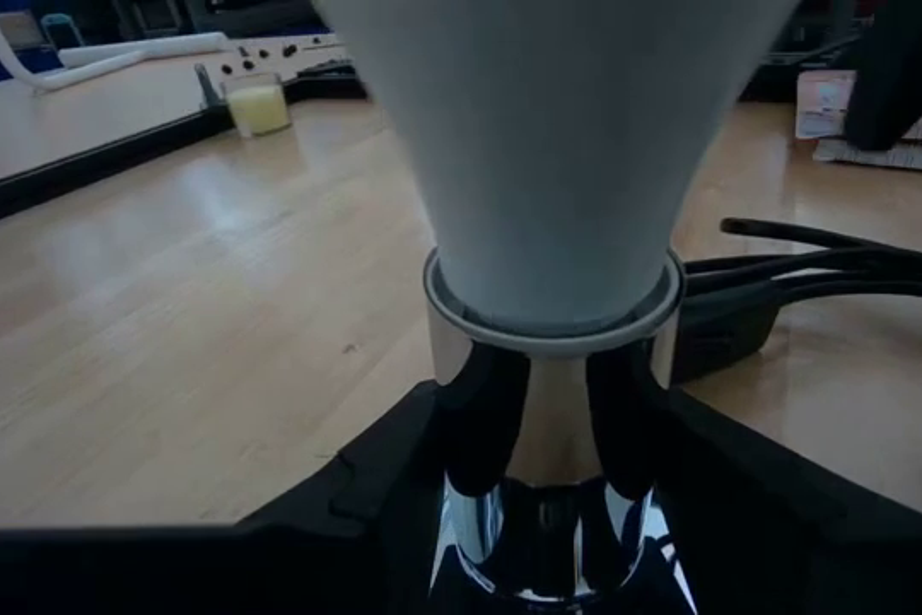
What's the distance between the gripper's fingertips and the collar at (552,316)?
1.5 inches.
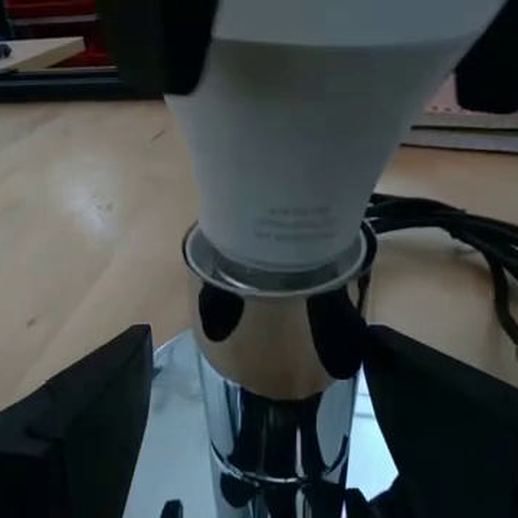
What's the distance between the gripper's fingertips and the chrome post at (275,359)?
1.0 inches.
